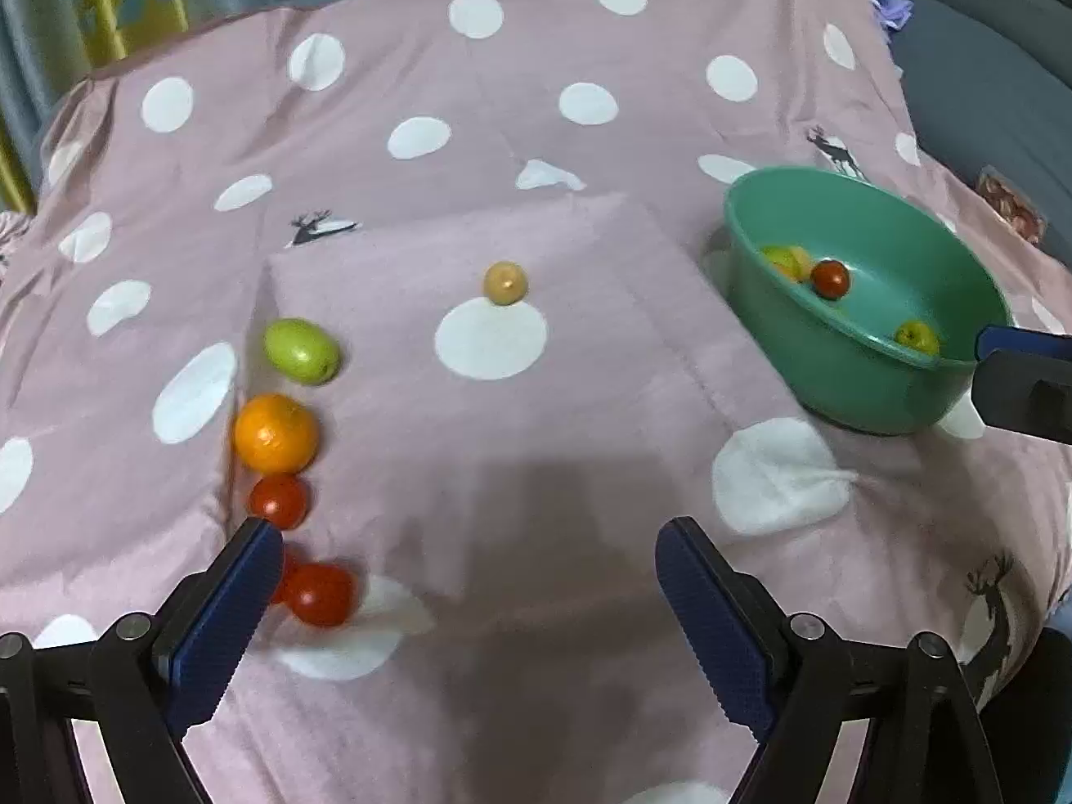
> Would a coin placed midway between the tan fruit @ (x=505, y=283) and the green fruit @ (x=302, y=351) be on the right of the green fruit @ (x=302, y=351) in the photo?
yes
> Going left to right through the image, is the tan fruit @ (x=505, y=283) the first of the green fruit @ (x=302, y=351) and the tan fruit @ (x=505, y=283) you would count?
no
